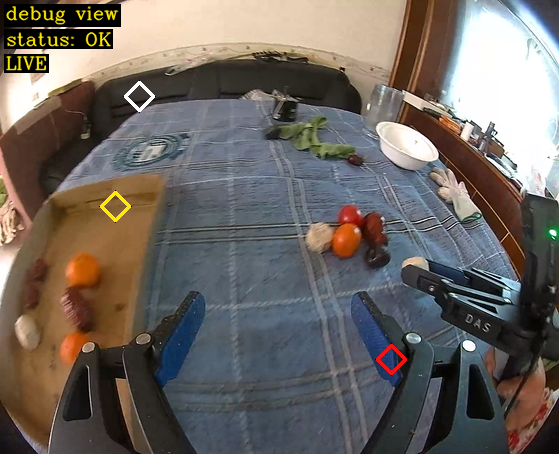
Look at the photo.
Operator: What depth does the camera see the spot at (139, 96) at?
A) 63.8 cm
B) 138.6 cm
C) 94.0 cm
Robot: C) 94.0 cm
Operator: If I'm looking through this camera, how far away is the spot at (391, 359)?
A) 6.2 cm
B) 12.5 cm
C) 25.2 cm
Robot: A) 6.2 cm
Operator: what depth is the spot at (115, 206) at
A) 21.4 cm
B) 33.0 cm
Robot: A) 21.4 cm
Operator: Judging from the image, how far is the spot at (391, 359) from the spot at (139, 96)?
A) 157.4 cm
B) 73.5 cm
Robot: A) 157.4 cm
